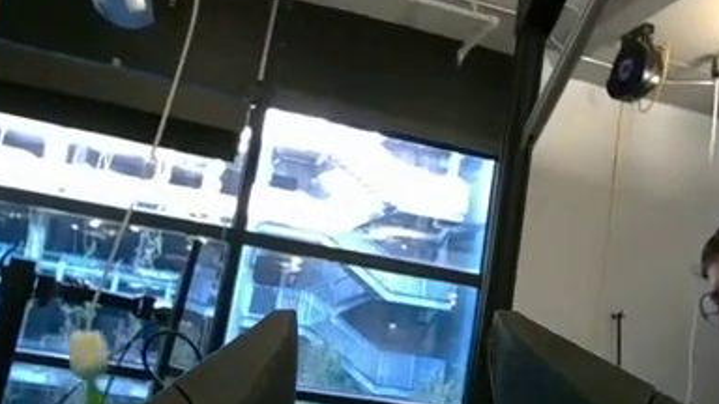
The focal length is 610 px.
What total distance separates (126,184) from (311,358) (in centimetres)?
145.7

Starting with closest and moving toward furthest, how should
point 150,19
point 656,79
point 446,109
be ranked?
point 150,19 → point 656,79 → point 446,109

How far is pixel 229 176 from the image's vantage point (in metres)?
3.486

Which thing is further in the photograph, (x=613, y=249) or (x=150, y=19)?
(x=613, y=249)

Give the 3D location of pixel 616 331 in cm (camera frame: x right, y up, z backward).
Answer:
(146.3, -74.3, -344.6)

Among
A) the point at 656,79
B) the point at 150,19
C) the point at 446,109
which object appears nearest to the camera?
the point at 150,19

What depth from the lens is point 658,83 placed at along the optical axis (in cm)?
316.0

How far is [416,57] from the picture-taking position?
372.4 centimetres

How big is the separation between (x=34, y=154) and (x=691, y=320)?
3797mm

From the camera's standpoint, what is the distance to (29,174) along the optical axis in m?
3.240

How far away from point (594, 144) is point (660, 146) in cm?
40.8

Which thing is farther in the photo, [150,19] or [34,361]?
[34,361]

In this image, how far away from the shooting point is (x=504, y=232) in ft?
2.720

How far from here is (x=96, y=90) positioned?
10.691 feet

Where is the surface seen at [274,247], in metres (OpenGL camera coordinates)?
(-0.501, -0.272, -3.544)

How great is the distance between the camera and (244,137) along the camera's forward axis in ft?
11.563

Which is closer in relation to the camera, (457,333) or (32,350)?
(32,350)

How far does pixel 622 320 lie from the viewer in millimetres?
3458

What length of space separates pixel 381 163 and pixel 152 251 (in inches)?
56.17

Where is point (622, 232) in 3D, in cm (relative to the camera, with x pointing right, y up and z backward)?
(150.9, -18.1, -350.9)

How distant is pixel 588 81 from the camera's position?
3.586 meters

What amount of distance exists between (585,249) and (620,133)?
0.715m

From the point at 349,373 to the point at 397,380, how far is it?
30.7cm
